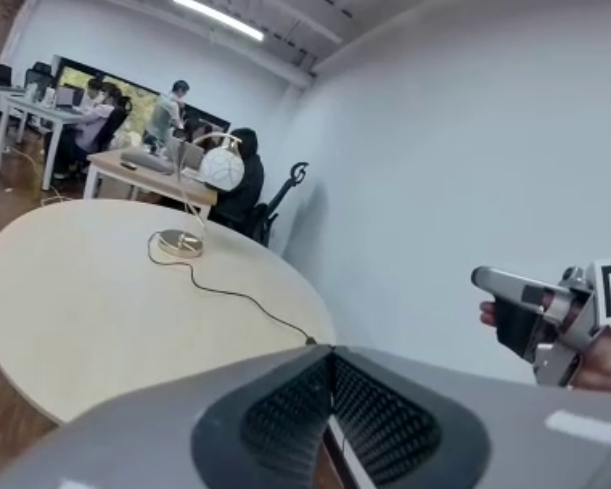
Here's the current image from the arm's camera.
the surface at (x=380, y=124) depth	1.42 m
nearest pick (the surface at (x=518, y=250), the surface at (x=158, y=148))	the surface at (x=518, y=250)
est. distance the surface at (x=499, y=256) to the surface at (x=251, y=52)	3.89 m
the surface at (x=499, y=256) z distance from camera	0.64 m
more remote of the surface at (x=254, y=345) and the surface at (x=251, y=52)	the surface at (x=251, y=52)
the surface at (x=254, y=345) to the surface at (x=518, y=250) dist	0.80 m
